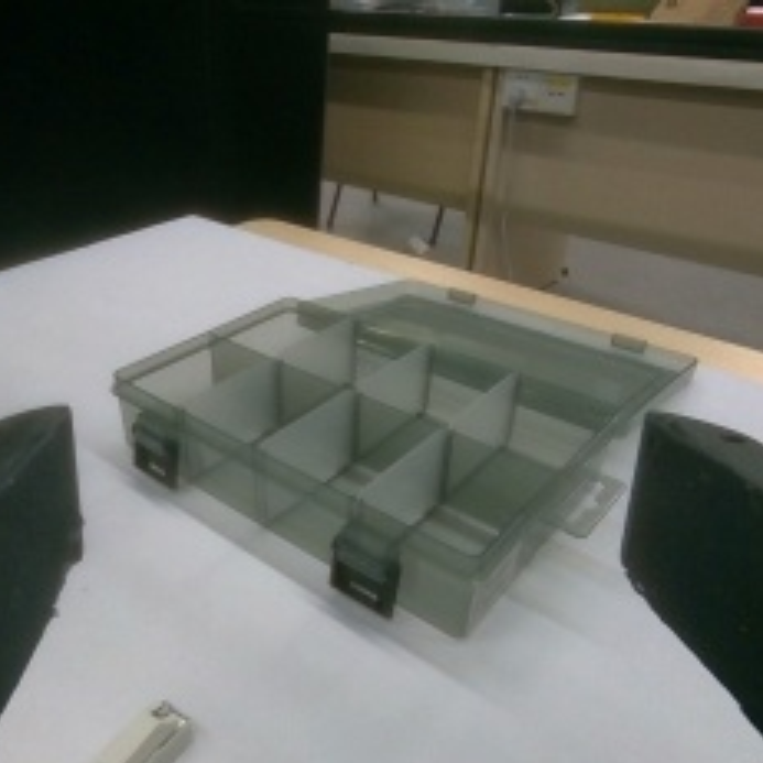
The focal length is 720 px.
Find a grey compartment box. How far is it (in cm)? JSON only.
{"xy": [398, 414], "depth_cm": 31.3}
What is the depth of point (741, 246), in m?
1.416
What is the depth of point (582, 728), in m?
0.226
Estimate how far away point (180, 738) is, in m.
0.217
